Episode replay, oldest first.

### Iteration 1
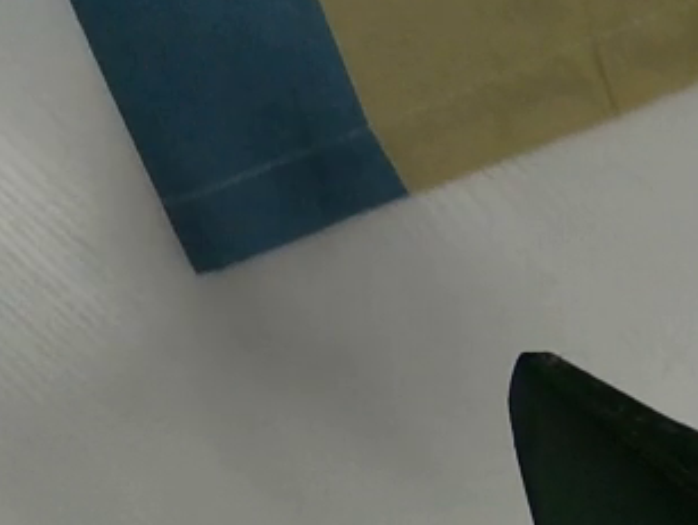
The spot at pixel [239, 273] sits 240 millimetres from the camera.

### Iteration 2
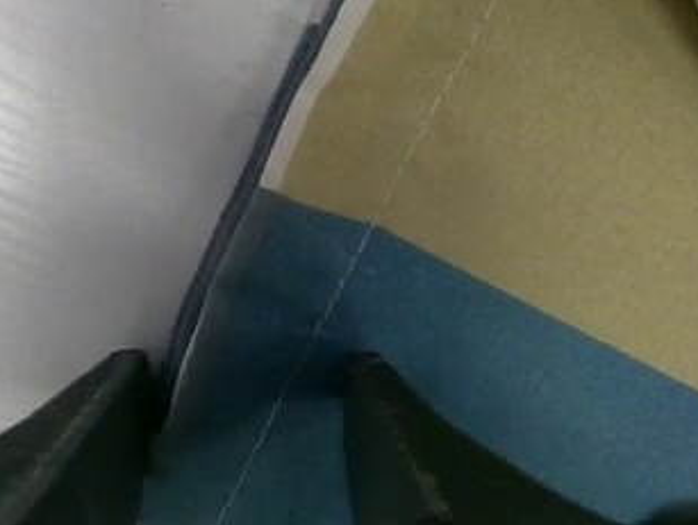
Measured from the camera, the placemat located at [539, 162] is 138 millimetres away.
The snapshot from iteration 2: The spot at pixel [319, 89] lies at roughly 129 millimetres from the camera.
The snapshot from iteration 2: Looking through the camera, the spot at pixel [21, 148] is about 130 millimetres away.

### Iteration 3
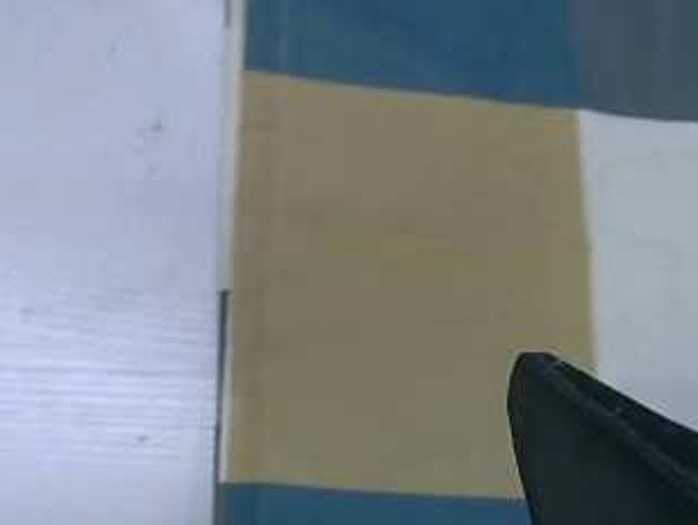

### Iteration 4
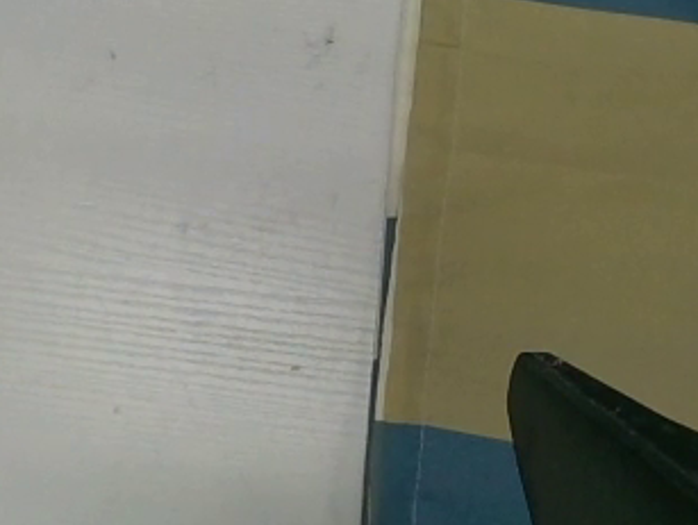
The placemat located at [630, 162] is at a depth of 393 millimetres.
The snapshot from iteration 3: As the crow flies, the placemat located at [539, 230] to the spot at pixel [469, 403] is 94 millimetres.

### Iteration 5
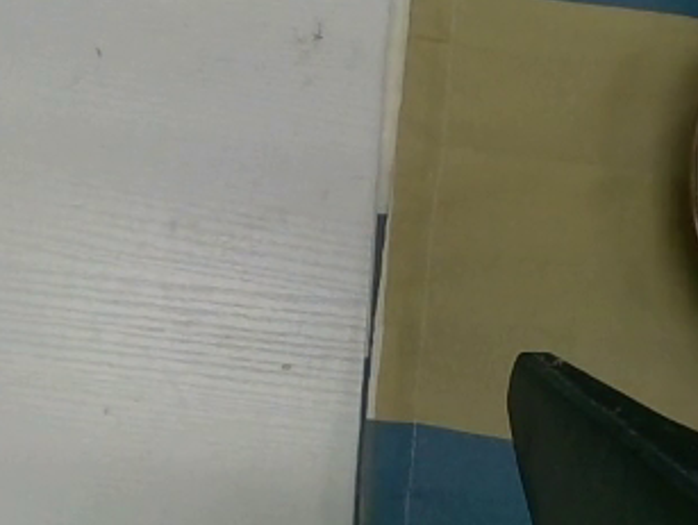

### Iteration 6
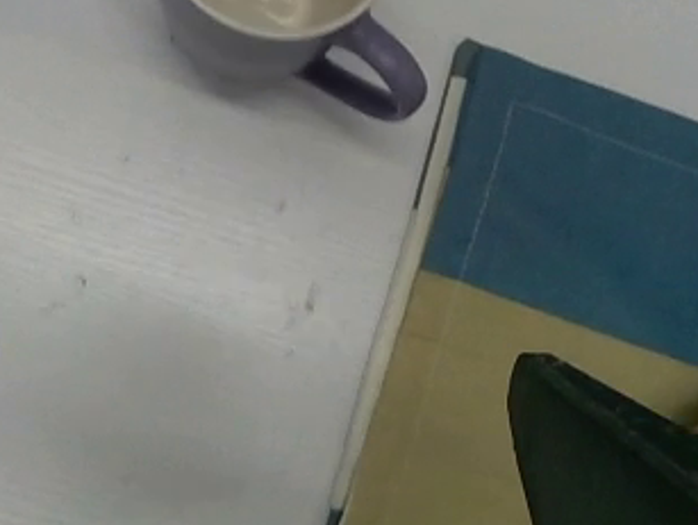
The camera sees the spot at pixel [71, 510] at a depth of 354 millimetres.
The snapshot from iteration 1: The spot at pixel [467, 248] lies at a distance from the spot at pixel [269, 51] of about 76 millimetres.
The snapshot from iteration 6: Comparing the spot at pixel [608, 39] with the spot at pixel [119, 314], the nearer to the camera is the spot at pixel [119, 314].
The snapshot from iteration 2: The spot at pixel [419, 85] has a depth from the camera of 131 millimetres.
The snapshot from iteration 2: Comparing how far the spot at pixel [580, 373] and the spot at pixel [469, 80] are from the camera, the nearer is the spot at pixel [469, 80].
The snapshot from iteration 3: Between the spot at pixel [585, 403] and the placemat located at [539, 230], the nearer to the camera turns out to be the spot at pixel [585, 403].
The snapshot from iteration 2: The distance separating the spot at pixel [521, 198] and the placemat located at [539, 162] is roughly 6 millimetres.
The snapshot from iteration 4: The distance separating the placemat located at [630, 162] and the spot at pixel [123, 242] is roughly 220 millimetres.
